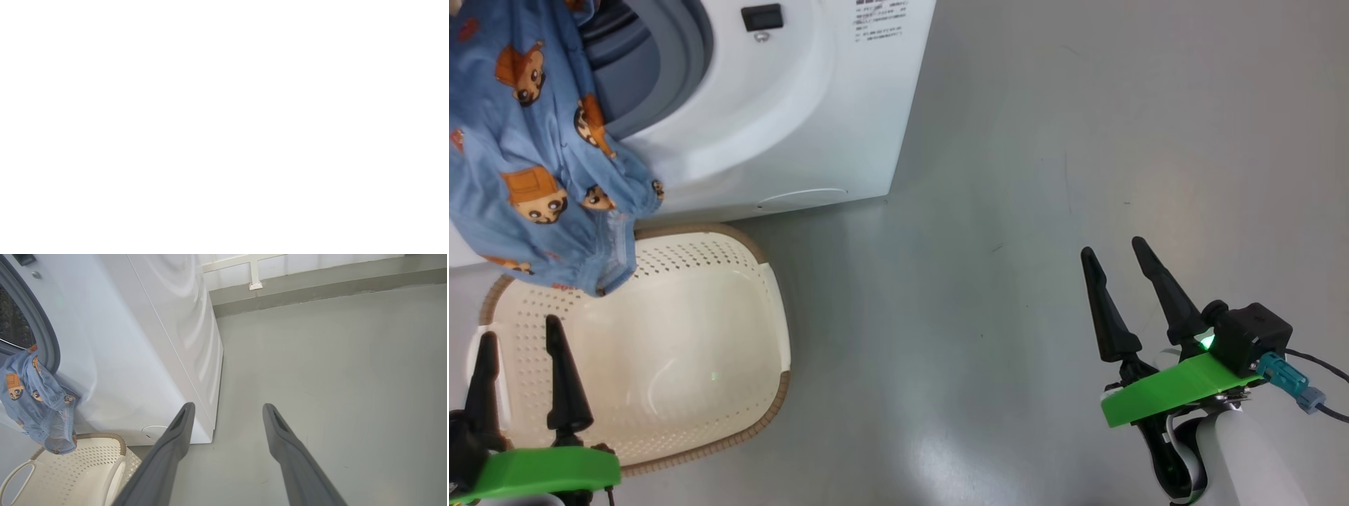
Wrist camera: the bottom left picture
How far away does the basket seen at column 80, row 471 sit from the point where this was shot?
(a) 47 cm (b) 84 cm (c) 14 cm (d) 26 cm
a
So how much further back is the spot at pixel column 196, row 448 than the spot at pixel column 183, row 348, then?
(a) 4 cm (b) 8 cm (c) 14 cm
c
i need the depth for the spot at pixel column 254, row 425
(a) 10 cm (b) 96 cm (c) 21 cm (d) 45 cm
d
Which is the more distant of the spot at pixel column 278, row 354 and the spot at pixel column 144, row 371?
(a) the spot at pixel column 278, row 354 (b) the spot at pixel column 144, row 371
a
